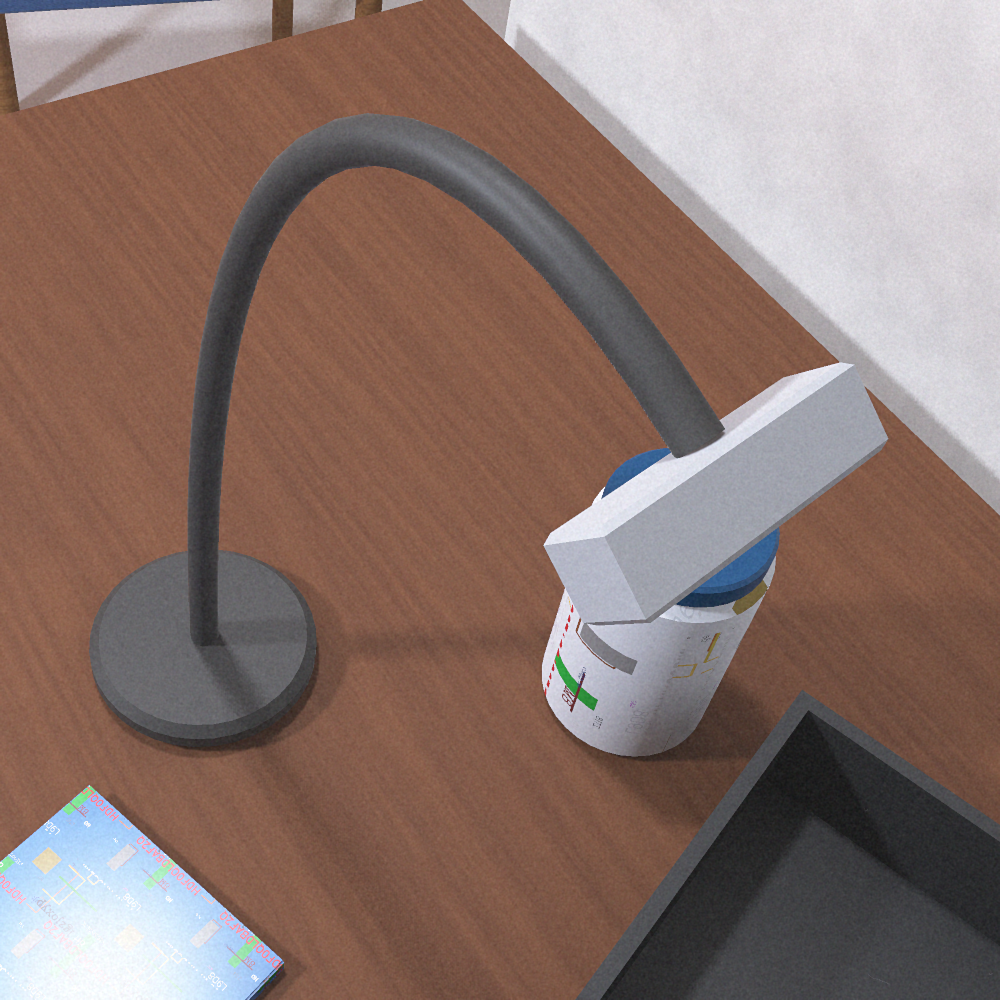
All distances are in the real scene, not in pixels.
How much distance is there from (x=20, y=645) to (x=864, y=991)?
0.447 meters

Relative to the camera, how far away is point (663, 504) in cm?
31.8

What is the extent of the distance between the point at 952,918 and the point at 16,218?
69.0 cm

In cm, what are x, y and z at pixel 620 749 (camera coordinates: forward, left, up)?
(71.2, -6.1, -12.6)

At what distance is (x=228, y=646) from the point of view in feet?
2.330

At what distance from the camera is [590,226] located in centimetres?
97.5

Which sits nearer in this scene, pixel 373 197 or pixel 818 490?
pixel 818 490

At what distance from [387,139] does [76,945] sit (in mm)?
413

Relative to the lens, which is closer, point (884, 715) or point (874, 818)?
point (874, 818)

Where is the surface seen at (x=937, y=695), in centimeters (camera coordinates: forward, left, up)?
(77.4, -24.1, -10.8)

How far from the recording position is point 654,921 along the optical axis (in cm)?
59.2

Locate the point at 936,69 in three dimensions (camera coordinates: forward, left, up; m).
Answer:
(0.859, -0.267, 0.263)

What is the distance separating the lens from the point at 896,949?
0.677 metres

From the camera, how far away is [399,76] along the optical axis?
1049 millimetres

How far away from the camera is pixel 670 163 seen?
3.613ft

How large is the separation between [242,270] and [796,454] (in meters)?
0.216

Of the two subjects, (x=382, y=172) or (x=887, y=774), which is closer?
(x=887, y=774)

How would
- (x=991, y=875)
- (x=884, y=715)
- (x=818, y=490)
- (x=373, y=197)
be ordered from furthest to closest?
(x=373, y=197)
(x=884, y=715)
(x=991, y=875)
(x=818, y=490)

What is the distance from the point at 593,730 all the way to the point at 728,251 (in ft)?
1.656

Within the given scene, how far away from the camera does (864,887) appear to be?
2.277 ft

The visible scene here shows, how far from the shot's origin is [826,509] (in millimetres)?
846

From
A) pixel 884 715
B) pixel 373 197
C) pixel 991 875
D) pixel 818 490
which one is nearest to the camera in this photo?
pixel 818 490

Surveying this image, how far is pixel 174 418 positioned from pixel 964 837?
48.3 cm
